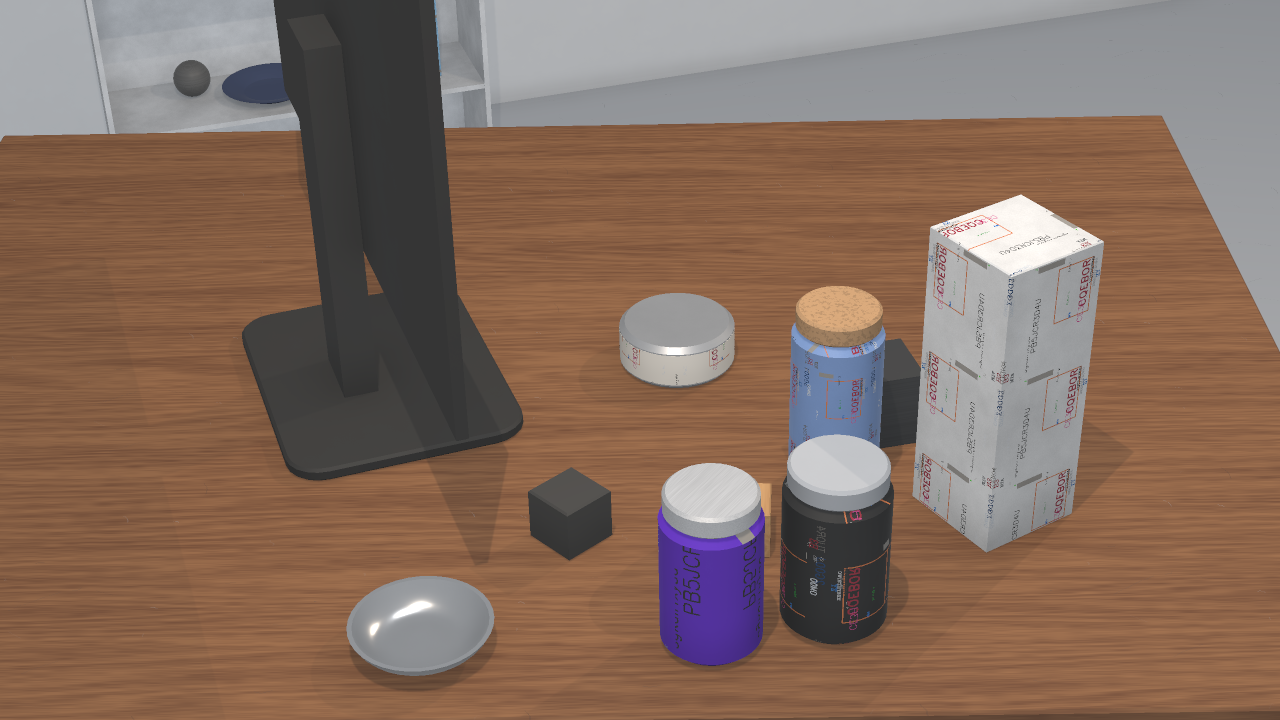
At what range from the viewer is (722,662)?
3.931 feet

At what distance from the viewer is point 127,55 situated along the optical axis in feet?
10.281

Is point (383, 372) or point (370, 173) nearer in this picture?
point (370, 173)

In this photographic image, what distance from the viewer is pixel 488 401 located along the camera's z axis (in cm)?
143.5

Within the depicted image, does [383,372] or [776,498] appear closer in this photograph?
[776,498]

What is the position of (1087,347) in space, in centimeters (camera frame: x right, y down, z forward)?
(28.0, -0.8, 125.3)

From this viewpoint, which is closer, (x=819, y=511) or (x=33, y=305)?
(x=819, y=511)

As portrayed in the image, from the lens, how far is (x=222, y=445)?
141.3 cm

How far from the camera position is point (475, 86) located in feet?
10.334

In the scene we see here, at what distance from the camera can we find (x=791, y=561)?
1.198 metres

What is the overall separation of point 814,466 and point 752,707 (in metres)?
0.146

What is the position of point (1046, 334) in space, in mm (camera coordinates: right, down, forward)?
(248, -16, 1225)

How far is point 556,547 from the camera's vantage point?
1.299 m

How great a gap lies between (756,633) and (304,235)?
2.097ft

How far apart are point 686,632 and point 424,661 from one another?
6.29 inches

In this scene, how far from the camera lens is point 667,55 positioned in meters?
3.747

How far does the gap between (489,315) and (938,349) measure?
1.377ft
